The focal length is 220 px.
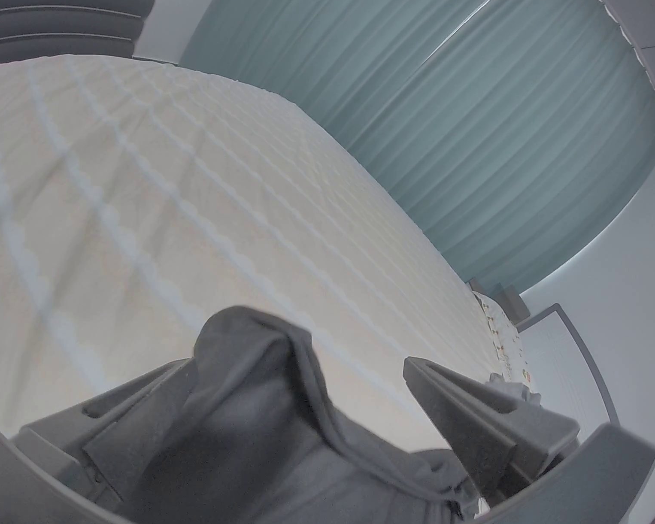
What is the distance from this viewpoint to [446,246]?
1452 mm

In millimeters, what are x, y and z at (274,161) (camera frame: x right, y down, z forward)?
(-99, -196, 398)

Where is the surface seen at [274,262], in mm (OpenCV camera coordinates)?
(-59, 1, 242)

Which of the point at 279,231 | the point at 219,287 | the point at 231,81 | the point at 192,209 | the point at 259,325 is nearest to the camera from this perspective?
the point at 259,325

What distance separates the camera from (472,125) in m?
1.06

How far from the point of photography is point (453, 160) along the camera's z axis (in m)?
1.19

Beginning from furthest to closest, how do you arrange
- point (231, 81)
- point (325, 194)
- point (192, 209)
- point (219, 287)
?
point (231, 81) → point (325, 194) → point (192, 209) → point (219, 287)

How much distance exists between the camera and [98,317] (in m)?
0.10

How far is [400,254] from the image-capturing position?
1.955 feet

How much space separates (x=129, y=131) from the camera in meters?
0.18

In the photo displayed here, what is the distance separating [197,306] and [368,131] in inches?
56.03

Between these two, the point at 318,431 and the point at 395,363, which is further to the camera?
the point at 395,363

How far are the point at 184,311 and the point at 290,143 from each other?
1.700 ft

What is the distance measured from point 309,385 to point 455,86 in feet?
5.15

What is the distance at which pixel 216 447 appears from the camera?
104mm

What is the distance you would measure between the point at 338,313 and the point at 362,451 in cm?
15.2

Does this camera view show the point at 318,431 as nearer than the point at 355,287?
Yes

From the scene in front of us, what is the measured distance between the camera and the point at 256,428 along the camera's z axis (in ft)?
0.42

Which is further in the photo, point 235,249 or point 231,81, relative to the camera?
point 231,81

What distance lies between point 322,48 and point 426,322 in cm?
158.3

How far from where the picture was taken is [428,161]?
4.064 feet

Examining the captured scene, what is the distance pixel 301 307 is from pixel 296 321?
0.063 ft

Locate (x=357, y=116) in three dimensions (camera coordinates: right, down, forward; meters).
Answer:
(0.207, -0.891, 1.216)
